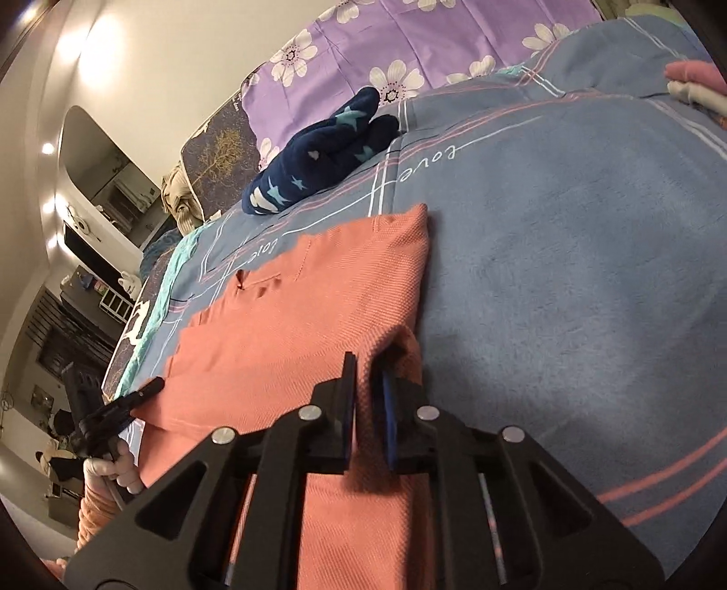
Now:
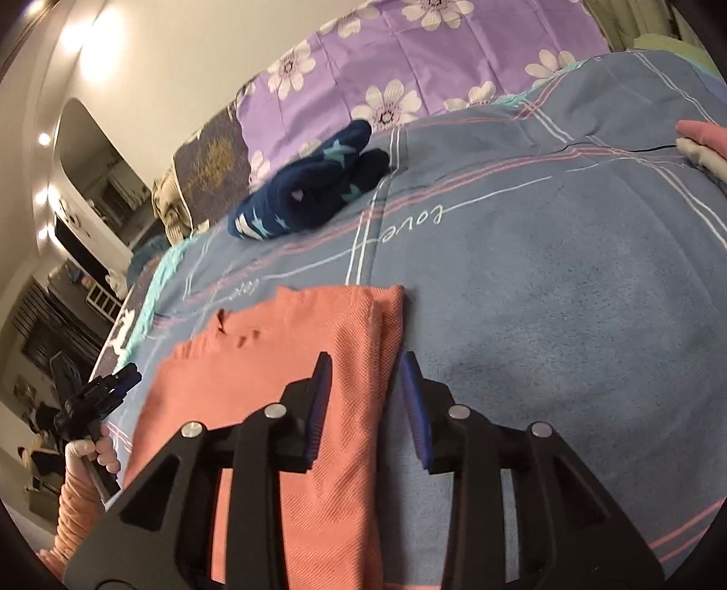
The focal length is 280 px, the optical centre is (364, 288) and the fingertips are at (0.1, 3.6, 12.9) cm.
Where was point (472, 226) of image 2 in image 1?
[485, 154]
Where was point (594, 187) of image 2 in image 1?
[593, 112]
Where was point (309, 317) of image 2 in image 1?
[332, 254]
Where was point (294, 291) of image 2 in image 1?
[316, 235]
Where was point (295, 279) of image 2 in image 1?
[315, 229]
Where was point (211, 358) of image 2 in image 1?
[231, 315]
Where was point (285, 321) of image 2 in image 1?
[307, 263]
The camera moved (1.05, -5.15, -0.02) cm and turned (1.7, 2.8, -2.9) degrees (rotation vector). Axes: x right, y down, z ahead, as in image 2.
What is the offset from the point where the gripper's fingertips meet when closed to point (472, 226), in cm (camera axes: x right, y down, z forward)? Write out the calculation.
In image 1: (485, 154)
Lens distortion: too large to triangulate
Estimated depth ≈ 20.9 cm
Right of the camera ≈ 8.7 cm
Down from the camera ≈ -5.0 cm
From the fingertips = (right, down, depth) − fingertips = (8.7, -5.0, 20.9) − (0.1, 3.6, 12.9) = (8.6, -8.6, 8.0) cm
If I closed now, would that point be between the fingertips? no
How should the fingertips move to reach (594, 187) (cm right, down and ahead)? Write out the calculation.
In image 1: (593, 112)
Lens distortion: too large to triangulate
Estimated depth ≈ 15.1 cm
Right of the camera ≈ 17.9 cm
Down from the camera ≈ -7.8 cm
From the fingertips = (right, down, depth) − fingertips = (17.9, -7.8, 15.1) − (0.1, 3.6, 12.9) = (17.8, -11.4, 2.2) cm
If I closed now, would that point be between the fingertips? no
